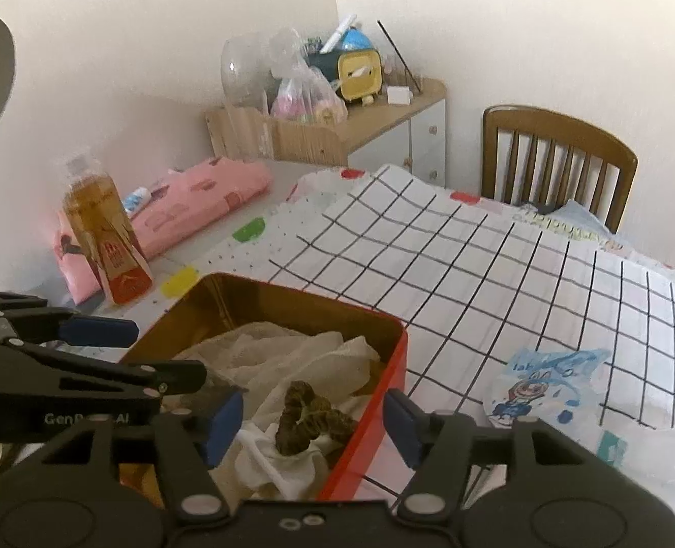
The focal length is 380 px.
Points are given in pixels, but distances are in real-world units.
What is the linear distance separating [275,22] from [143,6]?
38.2 cm

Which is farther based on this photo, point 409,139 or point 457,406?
point 409,139

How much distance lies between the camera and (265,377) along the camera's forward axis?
255 millimetres

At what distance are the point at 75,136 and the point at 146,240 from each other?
29.5 centimetres

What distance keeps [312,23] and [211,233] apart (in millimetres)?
819

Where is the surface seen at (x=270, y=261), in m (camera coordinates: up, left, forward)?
(0.014, 0.074, 0.414)

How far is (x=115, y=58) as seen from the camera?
0.534 m

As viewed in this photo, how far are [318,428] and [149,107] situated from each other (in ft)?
2.315

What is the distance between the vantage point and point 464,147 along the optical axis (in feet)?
3.540

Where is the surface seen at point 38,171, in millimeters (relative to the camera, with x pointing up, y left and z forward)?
(192, 507, 485)

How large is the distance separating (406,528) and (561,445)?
46 mm

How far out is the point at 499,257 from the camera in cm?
39.0

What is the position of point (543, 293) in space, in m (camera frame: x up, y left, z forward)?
(-0.015, -0.208, 0.342)

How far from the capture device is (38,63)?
1.349ft

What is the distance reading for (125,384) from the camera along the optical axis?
124 millimetres

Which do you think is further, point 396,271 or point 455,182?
point 455,182

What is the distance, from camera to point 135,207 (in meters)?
0.577

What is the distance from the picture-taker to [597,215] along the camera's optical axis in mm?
838

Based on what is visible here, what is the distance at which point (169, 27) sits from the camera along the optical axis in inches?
23.49

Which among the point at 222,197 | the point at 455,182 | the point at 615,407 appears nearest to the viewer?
the point at 615,407

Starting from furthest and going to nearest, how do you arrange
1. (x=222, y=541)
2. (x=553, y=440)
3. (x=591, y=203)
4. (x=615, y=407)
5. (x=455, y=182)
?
(x=455, y=182) > (x=591, y=203) > (x=615, y=407) > (x=553, y=440) > (x=222, y=541)

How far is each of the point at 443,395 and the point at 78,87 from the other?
2.374ft
